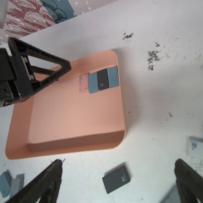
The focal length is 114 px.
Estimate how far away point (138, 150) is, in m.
0.210
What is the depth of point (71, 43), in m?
0.350
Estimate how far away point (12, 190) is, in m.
0.248
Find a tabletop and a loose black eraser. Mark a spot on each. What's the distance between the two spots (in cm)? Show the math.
Tabletop: pixel (185, 87), depth ≈ 21.8 cm
Loose black eraser: pixel (116, 179), depth ≈ 19.8 cm
Offset in the image plane ≈ 20.0 cm
Depth offset = 21.8 - 19.8 = 2.0 cm
Distance = √(offset in the image plane² + depth offset²) = √(20.0² + 2.0²) = 20.1 cm
